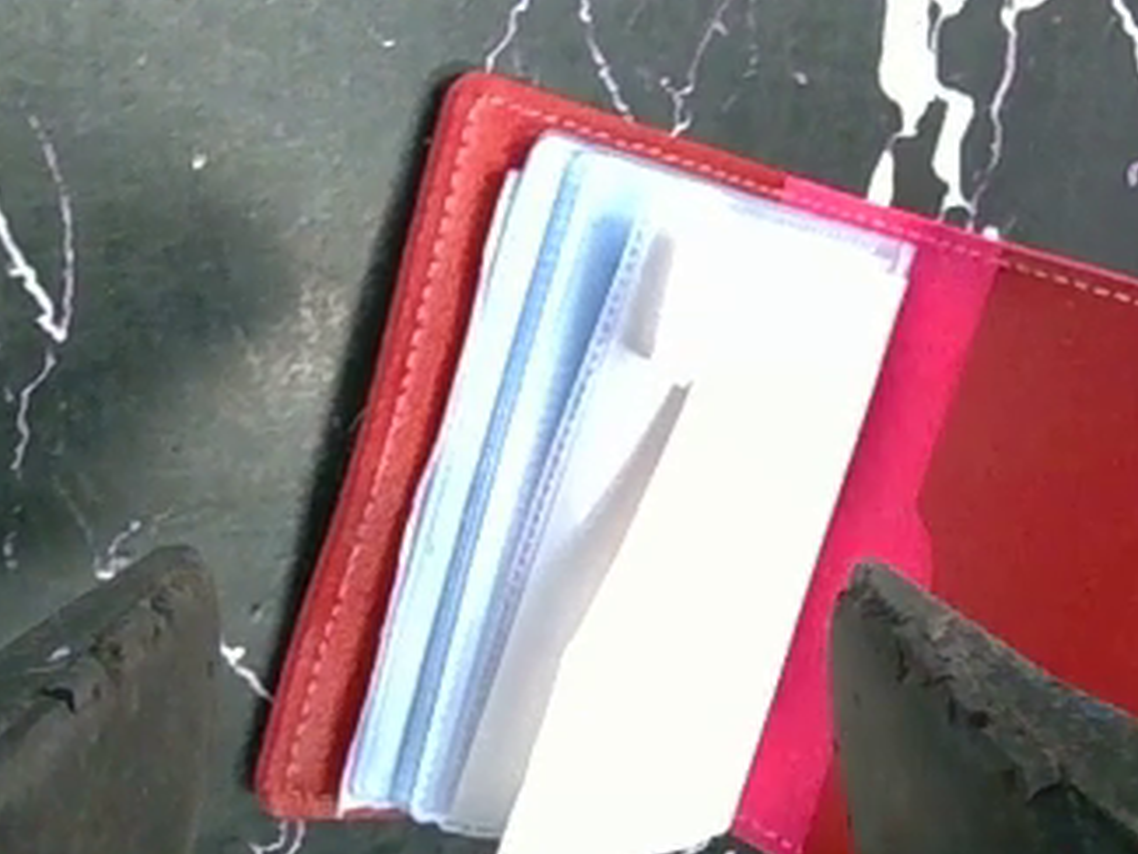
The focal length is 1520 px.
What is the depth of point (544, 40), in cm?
20.1
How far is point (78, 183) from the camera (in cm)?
17.6
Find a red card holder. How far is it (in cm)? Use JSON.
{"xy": [1129, 446], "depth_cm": 20.8}
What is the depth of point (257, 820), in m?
0.212
